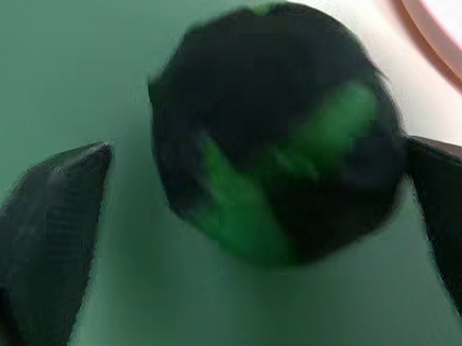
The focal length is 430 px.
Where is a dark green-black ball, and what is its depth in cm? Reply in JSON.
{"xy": [276, 143], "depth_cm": 8.0}
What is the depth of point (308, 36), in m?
0.083
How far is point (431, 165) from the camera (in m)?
0.084
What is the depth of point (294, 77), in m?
0.082
